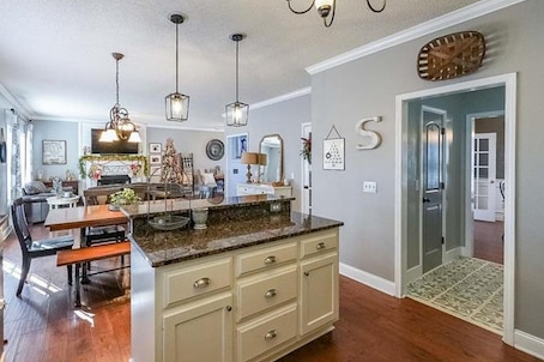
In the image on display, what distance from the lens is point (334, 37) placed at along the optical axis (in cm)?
298

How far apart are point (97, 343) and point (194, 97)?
14.3 feet

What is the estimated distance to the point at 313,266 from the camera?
2.22 meters

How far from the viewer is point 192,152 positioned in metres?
10.2

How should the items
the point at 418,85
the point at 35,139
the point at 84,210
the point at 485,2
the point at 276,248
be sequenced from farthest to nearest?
the point at 35,139, the point at 84,210, the point at 418,85, the point at 485,2, the point at 276,248

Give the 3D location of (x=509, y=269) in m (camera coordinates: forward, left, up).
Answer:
(2.50, -1.80, -0.66)

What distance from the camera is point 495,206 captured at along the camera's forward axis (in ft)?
23.0

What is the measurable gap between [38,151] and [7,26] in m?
6.53

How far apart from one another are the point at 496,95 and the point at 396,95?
1.77 meters

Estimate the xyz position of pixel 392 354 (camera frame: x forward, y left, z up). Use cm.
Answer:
(232, -85, -126)

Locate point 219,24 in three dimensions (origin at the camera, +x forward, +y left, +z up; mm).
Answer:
(2540, 490, 1432)

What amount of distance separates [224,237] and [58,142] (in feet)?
27.5

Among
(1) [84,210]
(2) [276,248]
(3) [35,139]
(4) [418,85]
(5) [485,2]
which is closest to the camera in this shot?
(2) [276,248]

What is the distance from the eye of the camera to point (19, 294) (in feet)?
9.33

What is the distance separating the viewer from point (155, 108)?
6.59 metres

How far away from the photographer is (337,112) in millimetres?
3667

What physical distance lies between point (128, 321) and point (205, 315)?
4.45ft

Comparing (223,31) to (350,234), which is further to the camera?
(350,234)

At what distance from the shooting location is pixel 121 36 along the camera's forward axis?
2686 millimetres

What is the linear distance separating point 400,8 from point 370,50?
77cm

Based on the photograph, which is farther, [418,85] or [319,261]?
[418,85]

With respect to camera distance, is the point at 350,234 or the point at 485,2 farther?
the point at 350,234

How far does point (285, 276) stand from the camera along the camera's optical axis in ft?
6.70
